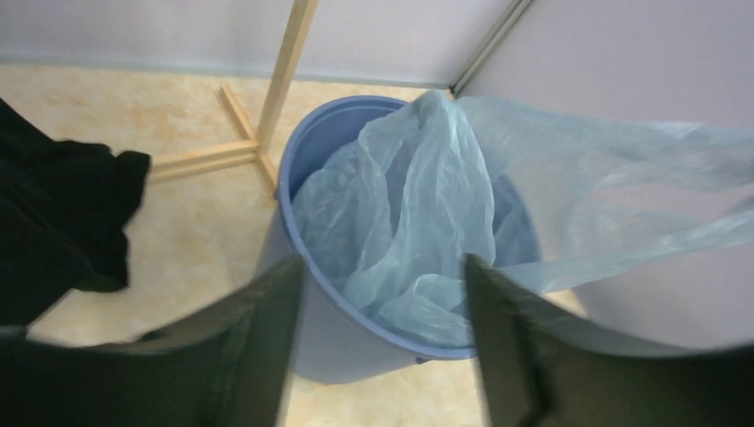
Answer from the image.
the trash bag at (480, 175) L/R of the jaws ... right
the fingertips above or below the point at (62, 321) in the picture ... above
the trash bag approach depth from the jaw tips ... 10.2 centimetres
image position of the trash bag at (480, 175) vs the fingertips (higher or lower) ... higher
